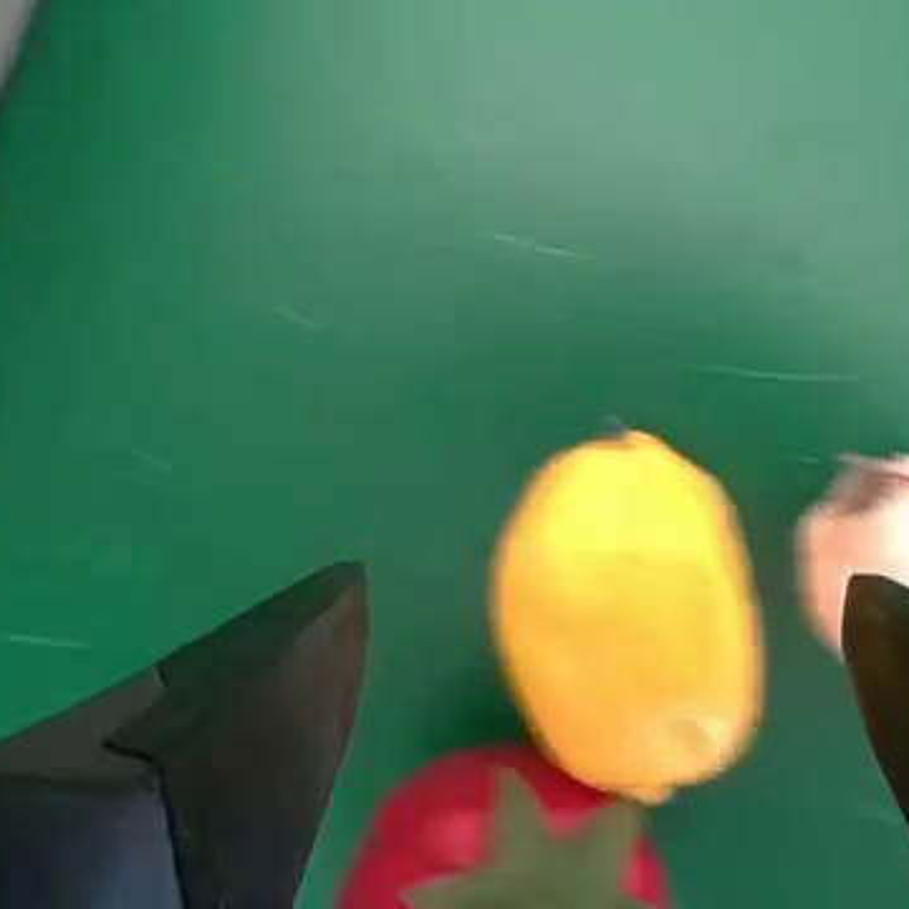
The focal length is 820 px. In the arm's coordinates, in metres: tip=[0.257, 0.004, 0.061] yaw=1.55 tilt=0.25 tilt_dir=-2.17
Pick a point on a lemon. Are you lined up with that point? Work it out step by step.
Lemon: at (629, 614)
Where the gripper would land: (638, 533)
Offset right in the picture ≈ 0.000 m
Offset up in the picture ≈ -0.014 m
Picture right, in the arm's axes = (cos(yaw), sin(yaw)) = (cos(1.55), sin(1.55)) = (0.021, 1.000)
Picture up, in the arm's axes = (-sin(yaw), cos(yaw)) = (-1.000, 0.021)
Move = offset right × picture right + offset up × picture up = 0.000 × (0.021, 1.000) + (-0.014) × (-1.000, 0.021) = (0.014, 0.000) m
Target = tip + move = (0.257, 0.004) + (0.014, 0.000) = (0.271, 0.004) m
Distance to move = √(0.014² + 0.000²) = 0.014 m
Lined up (within 0.02 m)? 0.014 < 0.02, so yes
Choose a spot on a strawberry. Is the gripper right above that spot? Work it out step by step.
Strawberry: at (496, 847)
Where the gripper would land: (638, 533)
Offset right in the picture ≈ -0.022 m
Offset up in the picture ≈ -0.057 m
Picture right, in the arm's axes = (cos(yaw), sin(yaw)) = (cos(1.55), sin(1.55)) = (0.021, 1.000)
Picture up, in the arm's axes = (-sin(yaw), cos(yaw)) = (-1.000, 0.021)
Move = offset right × picture right + offset up × picture up = -0.022 × (0.021, 1.000) + (-0.057) × (-1.000, 0.021) = (0.057, -0.023) m
Target = tip + move = (0.257, 0.004) + (0.057, -0.023) = (0.314, -0.019) m
Distance to move = √(0.057² + (-0.023)²) = 0.061 m
Lined up (within 0.02 m)? 0.061 ≥ 0.02, so no
